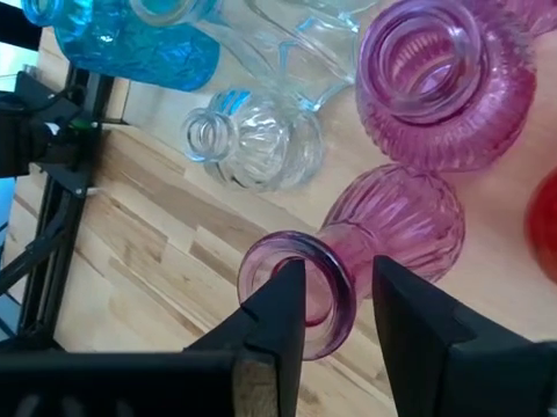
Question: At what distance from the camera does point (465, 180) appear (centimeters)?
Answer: The depth is 20.2 centimeters.

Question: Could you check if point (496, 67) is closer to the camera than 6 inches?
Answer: yes

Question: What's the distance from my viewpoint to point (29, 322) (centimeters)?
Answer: 69.2 centimeters from the camera.

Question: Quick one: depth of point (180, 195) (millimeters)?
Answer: Its depth is about 509 millimeters.

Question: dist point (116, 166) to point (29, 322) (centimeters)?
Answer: Roughly 35.8 centimeters.

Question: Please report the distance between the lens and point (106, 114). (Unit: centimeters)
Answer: Approximately 56.3 centimeters.

